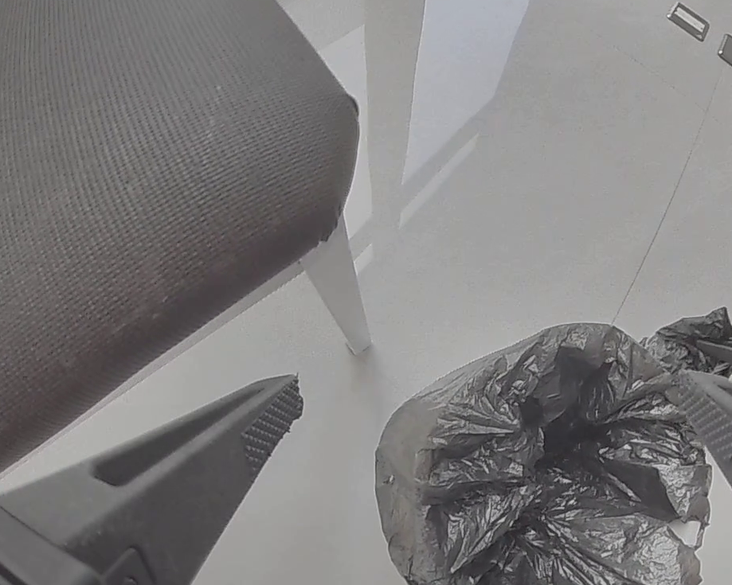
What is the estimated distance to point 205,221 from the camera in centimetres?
10.0

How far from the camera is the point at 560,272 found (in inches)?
21.46

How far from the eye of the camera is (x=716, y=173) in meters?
0.570

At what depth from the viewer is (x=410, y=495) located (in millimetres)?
276

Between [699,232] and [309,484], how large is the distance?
70.0cm

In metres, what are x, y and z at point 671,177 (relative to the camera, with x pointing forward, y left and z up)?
(0.573, -0.531, 0.180)

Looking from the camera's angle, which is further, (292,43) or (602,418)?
(602,418)

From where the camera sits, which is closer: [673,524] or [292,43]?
[292,43]

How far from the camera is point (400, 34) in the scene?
0.660 metres

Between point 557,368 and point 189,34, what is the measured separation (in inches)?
11.77

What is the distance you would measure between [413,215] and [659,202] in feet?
1.381

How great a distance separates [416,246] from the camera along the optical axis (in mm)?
563

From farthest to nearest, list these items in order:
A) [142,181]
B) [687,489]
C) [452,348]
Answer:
[452,348]
[687,489]
[142,181]

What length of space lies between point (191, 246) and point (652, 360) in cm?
32.9

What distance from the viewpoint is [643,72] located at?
0.633 m

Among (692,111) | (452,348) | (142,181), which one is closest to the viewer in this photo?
(142,181)

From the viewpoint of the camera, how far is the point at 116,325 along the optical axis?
9.7 centimetres

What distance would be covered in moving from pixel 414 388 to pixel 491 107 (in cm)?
46.2

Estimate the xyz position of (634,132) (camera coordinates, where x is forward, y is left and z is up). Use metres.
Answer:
(0.597, -0.481, 0.275)

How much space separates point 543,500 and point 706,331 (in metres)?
0.262

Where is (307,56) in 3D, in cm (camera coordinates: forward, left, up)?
(11.7, 2.2, 7.2)

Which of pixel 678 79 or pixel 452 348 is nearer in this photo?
pixel 452 348

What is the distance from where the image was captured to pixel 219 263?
0.102 m
